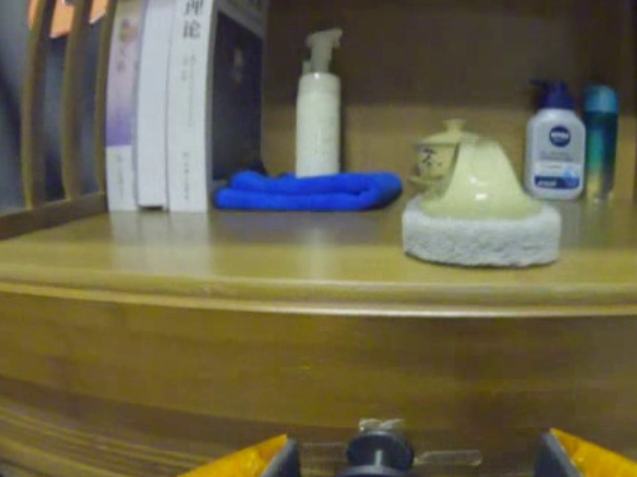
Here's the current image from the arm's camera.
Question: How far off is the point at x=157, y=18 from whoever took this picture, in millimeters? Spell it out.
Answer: three hundred sixty-nine millimetres

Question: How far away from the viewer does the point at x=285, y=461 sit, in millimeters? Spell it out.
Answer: one hundred thirty-three millimetres

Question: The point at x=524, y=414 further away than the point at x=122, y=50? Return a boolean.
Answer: false

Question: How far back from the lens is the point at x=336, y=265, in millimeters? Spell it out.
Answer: two hundred eight millimetres

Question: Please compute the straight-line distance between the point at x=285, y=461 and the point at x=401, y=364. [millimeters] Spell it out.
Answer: sixty-two millimetres

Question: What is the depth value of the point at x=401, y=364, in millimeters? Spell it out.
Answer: one hundred seventy-one millimetres

